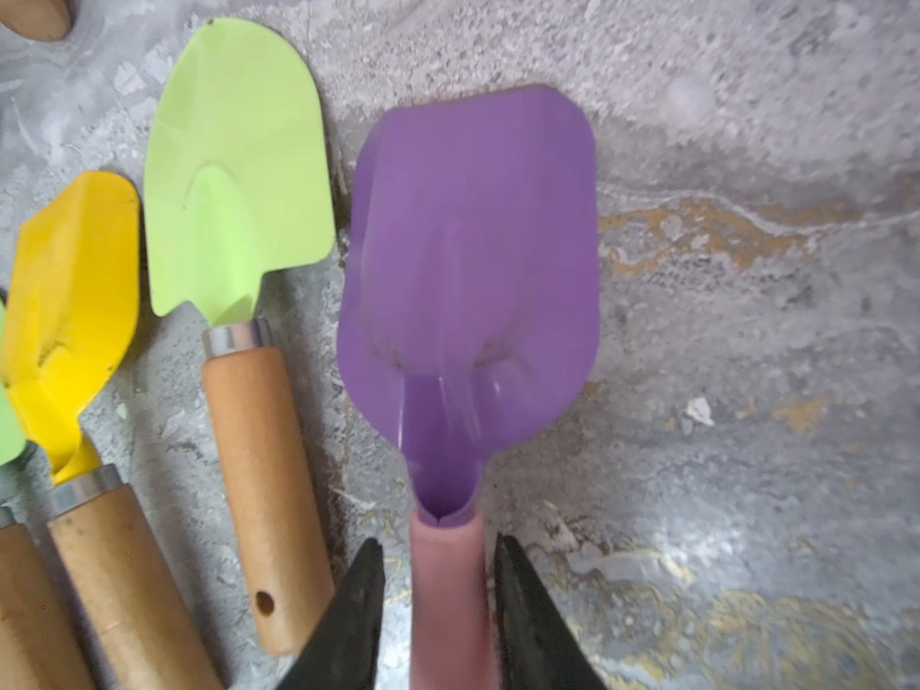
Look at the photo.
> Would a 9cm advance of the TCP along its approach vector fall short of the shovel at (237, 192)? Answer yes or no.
no
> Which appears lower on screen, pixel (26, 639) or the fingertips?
pixel (26, 639)
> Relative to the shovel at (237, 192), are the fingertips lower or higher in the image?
lower
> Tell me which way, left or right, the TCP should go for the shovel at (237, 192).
left
